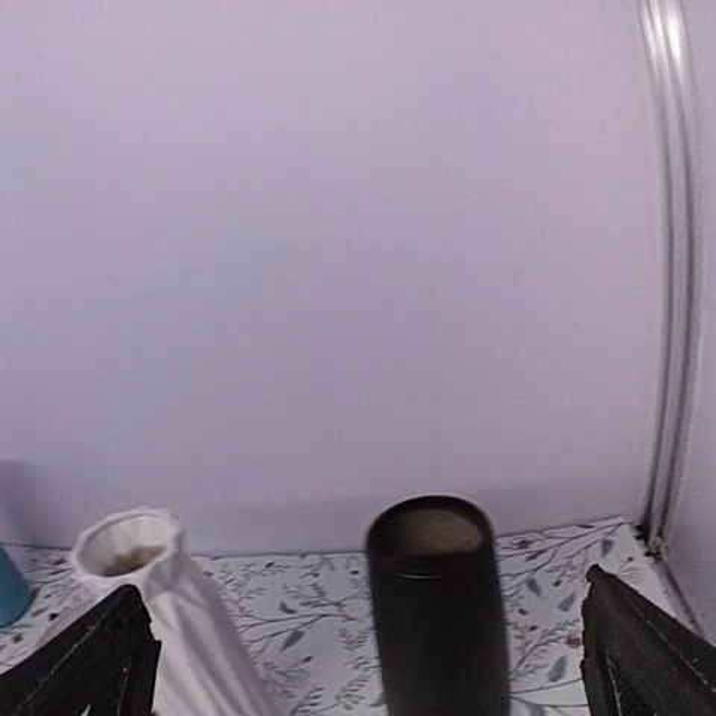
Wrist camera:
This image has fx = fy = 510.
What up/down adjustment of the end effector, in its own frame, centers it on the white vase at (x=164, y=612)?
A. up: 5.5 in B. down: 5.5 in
B.
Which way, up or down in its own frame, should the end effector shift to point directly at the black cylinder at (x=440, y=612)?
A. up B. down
B.
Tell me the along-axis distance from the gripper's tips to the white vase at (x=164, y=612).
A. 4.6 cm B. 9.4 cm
B.
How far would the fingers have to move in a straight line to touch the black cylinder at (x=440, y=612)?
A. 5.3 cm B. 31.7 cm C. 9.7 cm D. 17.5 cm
D.
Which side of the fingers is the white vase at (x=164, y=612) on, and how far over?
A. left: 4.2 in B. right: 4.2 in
A.
